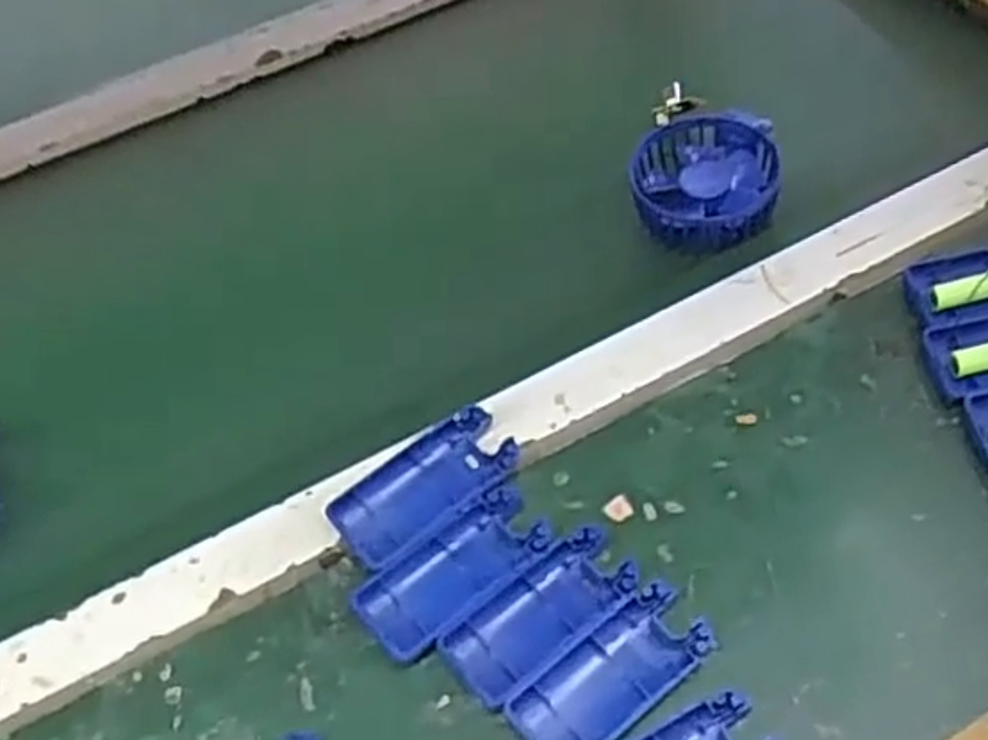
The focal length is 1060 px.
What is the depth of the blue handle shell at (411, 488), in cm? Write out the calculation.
Opposite edges: (352, 555), (513, 438)
Actual size ≈ 10.0 cm
Size in pixels = √((513 - 352)² + (555 - 438)²) = 199 px
Depth = focal length · actual size / size in pixels = 1060 · 10.0 / 199 = 53.3 cm
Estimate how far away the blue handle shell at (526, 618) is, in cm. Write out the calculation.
Opposite edges: (452, 670), (604, 541)
Actual size ≈ 9.4 cm
Size in pixels = √((604 - 452)² + (670 - 541)²) = 199 px
Depth = focal length · actual size / size in pixels = 1060 · 9.4 / 199 = 50.1 cm
